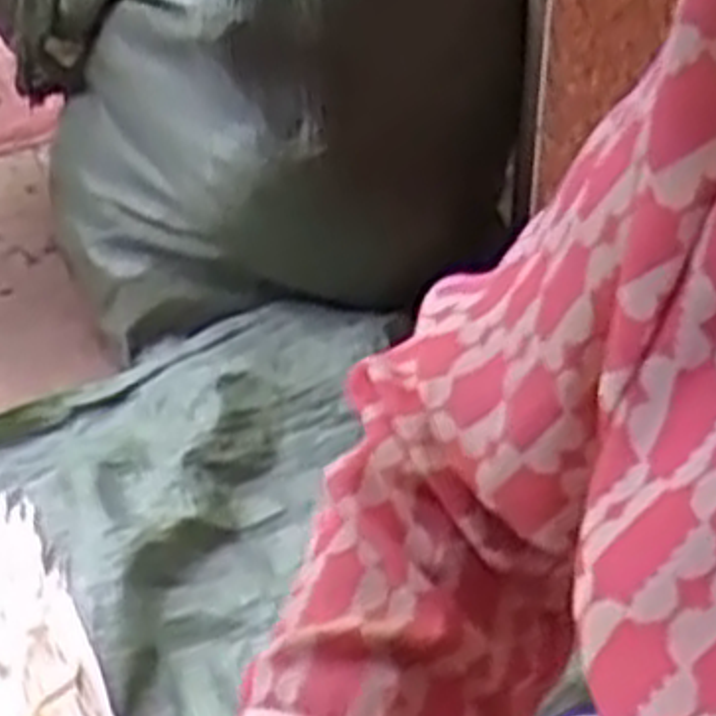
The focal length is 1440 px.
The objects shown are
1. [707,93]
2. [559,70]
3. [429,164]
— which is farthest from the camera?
[429,164]

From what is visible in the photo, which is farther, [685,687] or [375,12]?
[375,12]

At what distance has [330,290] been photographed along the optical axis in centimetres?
132.1

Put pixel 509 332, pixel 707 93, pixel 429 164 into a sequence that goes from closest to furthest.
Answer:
1. pixel 707 93
2. pixel 509 332
3. pixel 429 164

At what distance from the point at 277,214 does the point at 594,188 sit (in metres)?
0.873

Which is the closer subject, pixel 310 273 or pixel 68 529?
pixel 68 529

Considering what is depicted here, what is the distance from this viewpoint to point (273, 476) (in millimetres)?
1181

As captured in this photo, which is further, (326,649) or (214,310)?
(214,310)

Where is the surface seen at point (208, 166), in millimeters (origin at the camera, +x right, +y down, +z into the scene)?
(-128, -164, 1227)

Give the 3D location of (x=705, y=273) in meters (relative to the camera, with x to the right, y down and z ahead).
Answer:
(0.069, -0.017, 0.293)

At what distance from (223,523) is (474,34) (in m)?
0.466

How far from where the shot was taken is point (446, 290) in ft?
1.414

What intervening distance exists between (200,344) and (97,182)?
0.204 meters

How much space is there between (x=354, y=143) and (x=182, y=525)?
0.346 meters

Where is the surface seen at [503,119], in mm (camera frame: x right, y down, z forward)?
(134, -219, 1326)

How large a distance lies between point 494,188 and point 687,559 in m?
1.089

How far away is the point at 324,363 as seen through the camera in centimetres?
123.2

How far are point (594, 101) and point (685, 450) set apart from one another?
0.793m

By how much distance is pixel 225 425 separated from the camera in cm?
121.0

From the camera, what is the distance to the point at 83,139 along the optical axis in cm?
143.7

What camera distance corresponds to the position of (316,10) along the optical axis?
1.153 meters

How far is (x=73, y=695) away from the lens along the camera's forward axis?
3.180 feet

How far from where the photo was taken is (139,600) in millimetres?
1055
